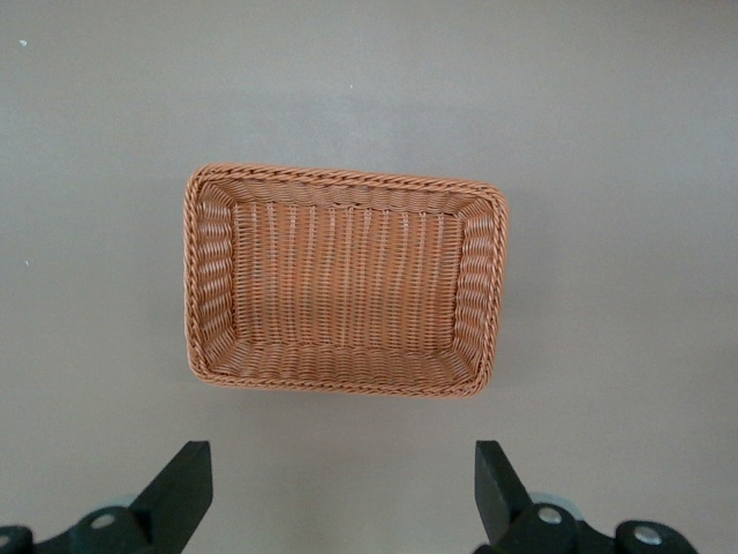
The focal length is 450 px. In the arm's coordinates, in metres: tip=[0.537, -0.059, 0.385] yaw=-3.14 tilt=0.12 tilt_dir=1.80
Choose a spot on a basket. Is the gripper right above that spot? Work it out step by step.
Basket: at (347, 282)
Spot straight below the gripper: (355, 269)
Error right in the image: about -0.010 m
Error up in the image: about -0.016 m
Image right, in the arm's axes = (cos(yaw), sin(yaw)) = (cos(-3.14), sin(-3.14)) = (-1.000, -0.002)
Image up, in the arm's axes = (-sin(yaw), cos(yaw)) = (0.002, -1.000)
Move = error right * image right + error up * image up = -0.010 * (-1.000, -0.002) + (-0.016) * (0.002, -1.000) = (0.010, 0.016) m
Target = tip + move = (0.537, -0.059) + (0.010, 0.016) = (0.547, -0.043) m
Distance to move = sqrt(0.010^2 + 0.016^2) = 0.019 m
Lined up (within 0.02 m)? 0.019 < 0.02, so yes
